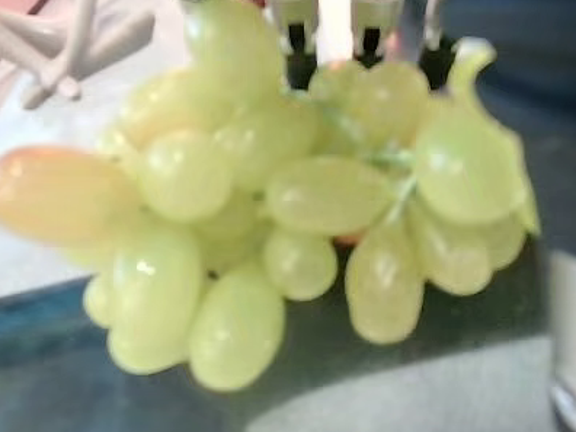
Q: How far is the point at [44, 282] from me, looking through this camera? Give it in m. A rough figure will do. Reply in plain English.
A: The point at [44, 282] sits about 0.25 m away.
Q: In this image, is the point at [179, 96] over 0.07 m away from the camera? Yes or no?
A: yes
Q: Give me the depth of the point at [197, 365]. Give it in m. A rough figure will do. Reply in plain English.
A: Roughly 0.13 m.
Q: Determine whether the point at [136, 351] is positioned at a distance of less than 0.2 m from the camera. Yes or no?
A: yes
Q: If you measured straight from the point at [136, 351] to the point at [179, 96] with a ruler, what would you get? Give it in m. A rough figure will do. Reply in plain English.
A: About 0.07 m apart.
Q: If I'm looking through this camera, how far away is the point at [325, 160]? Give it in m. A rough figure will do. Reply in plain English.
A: I'd estimate 0.13 m.
